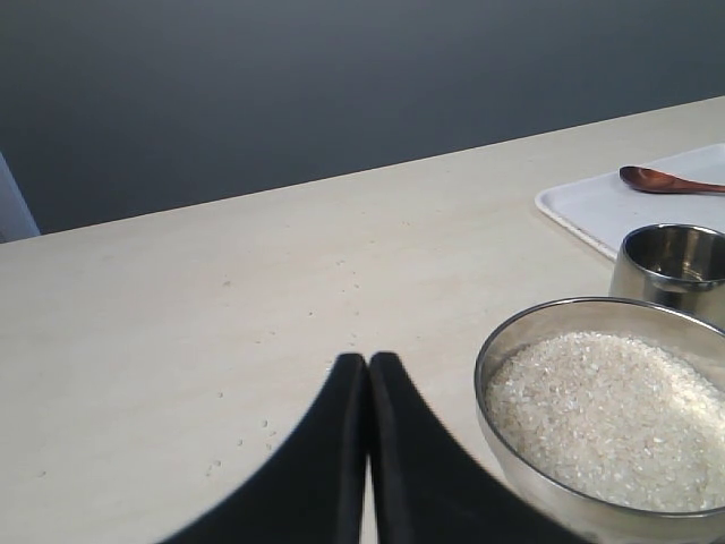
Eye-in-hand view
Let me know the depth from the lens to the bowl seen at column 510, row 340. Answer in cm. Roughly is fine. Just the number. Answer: 31
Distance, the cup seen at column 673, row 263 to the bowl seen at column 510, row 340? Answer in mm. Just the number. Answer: 168
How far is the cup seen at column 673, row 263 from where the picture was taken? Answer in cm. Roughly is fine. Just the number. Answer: 40
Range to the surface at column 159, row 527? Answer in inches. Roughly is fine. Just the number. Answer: 12
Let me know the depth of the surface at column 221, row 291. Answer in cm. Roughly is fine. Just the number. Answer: 52
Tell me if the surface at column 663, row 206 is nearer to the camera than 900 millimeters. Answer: yes
